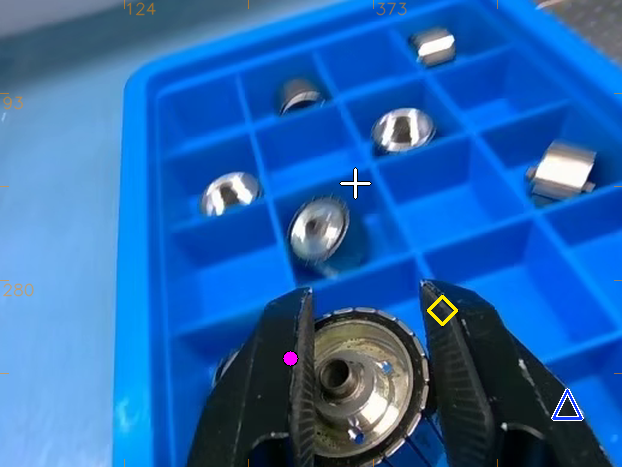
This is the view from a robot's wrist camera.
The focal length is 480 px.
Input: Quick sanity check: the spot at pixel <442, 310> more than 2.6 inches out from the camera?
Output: Yes.
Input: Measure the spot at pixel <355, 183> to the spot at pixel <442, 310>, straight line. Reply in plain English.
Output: The actual distance between the spot at pixel <355, 183> and the spot at pixel <442, 310> is close to 6.1 inches.
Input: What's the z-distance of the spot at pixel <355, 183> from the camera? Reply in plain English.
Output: From where the picture was taken, the spot at pixel <355, 183> is about 9.3 inches away.
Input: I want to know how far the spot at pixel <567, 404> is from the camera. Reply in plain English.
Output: The spot at pixel <567, 404> appears at a camera distance of 2.5 inches.
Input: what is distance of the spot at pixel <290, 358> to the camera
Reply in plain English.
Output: The z-distance from the camera to the spot at pixel <290, 358> is 2.9 inches.
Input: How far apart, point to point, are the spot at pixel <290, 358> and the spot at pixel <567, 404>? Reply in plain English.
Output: The spot at pixel <290, 358> and the spot at pixel <567, 404> sit about 1.6 inches from each other.
